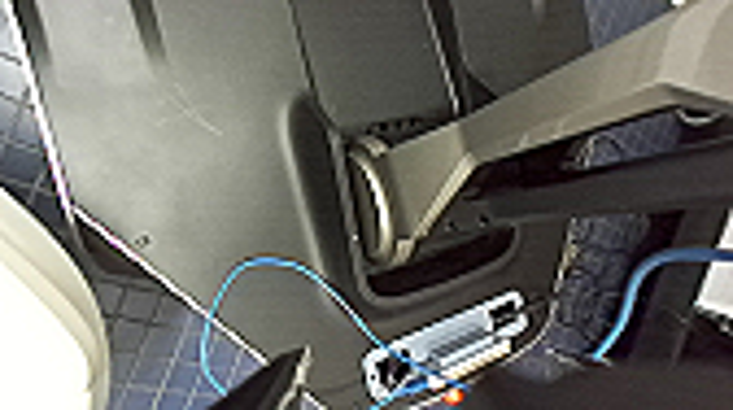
Which is nearest the camera out of the spot at [425, 128] and the spot at [325, 224]?
The spot at [325, 224]
The spot at [399, 133] is less than 1000 mm from camera, true? Reply YES or NO.
YES
How far is the spot at [63, 67] to the spot at [325, 224]? Measure in millimeters.
Approx. 259 mm
Depth estimate for the spot at [355, 41], please. Measure in millimeters.
Approx. 463 mm
distance from camera to the spot at [63, 67]? Measure in millimeters.
Approx. 322 mm
How far is the spot at [119, 89] from me, looking through this camera? Measure in millimeters.
Approx. 337 mm
Taking depth into account, what's the distance between the spot at [355, 41] and the spot at [119, 89]? Measure in millimeters.
Approx. 258 mm
Camera-to-spot at [80, 176] range? Measure in millimeters.
Approx. 326 mm
